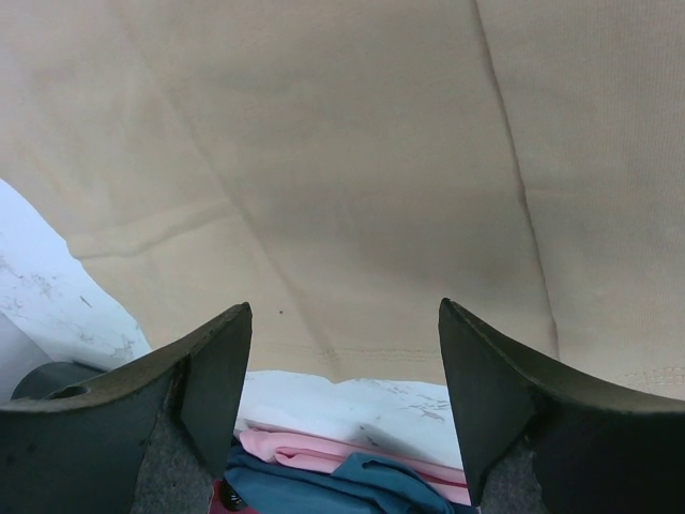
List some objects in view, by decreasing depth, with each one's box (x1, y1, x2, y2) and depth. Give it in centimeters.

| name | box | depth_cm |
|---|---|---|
| pink folded cloth | [239, 429, 471, 505] | 31.6 |
| blue folded cloth | [225, 445, 475, 514] | 28.0 |
| beige cloth | [0, 0, 685, 397] | 15.1 |

